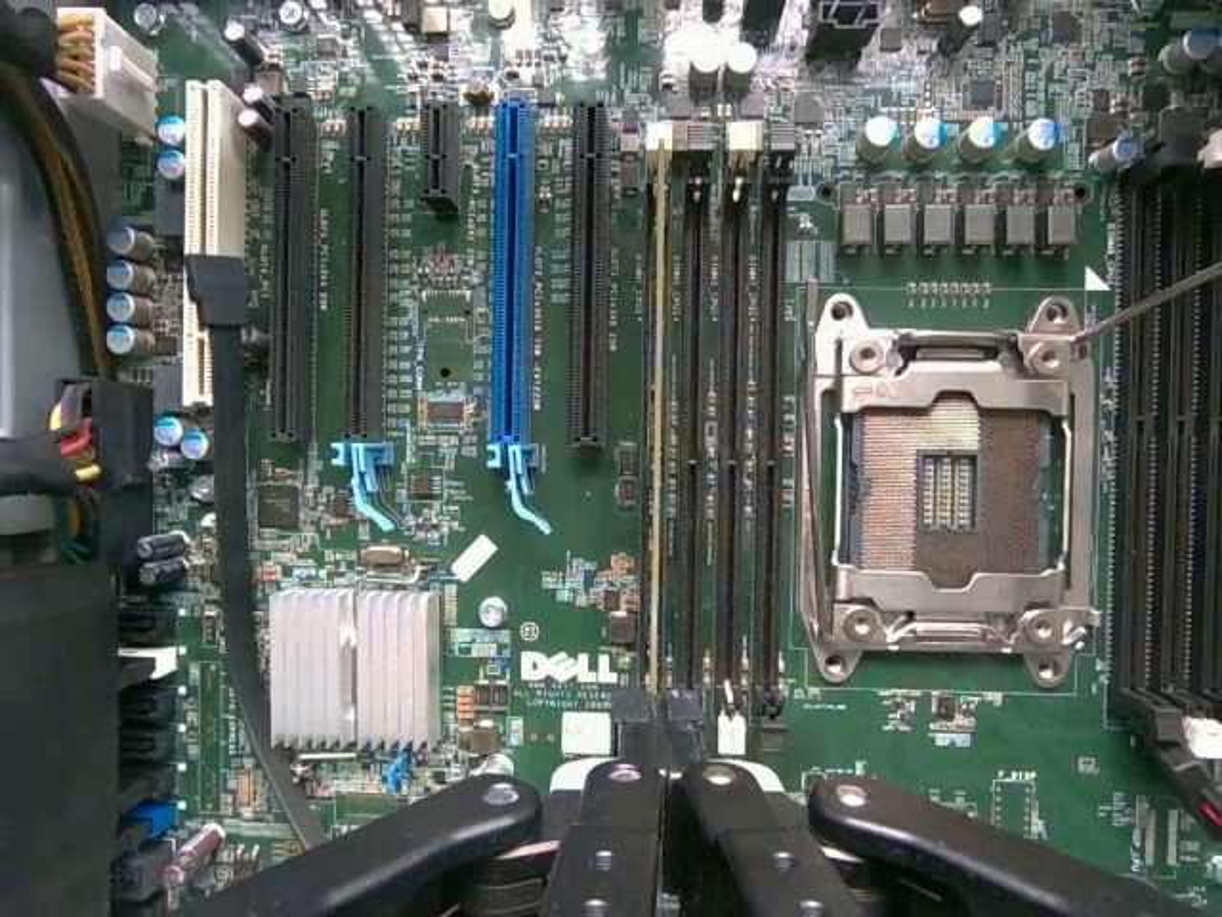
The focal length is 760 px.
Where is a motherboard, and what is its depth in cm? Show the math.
Pixel: (673, 367)
Opposite edges: (153, 453), (1207, 453)
Span in pixels = 1207 - 153 = 1054 px
Actual span ≈ 28.0 cm
Distance from the camera = focal length * actual span / span in pixels = 760 * 28.0 / 1054 = 20.2 cm
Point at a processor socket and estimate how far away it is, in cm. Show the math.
Pixel: (948, 457)
Opposite edges: (949, 650), (954, 333)
Span in pixels = sqrt((954 - 949)^2 + (650 - 333)^2) = 317 px
Actual span ≈ 8.2 cm
Distance from the camera = focal length * actual span / span in pixels = 760 * 8.2 / 317 = 19.7 cm
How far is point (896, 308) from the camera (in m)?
0.199
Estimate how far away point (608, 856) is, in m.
0.086
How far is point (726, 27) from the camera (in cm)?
20.2
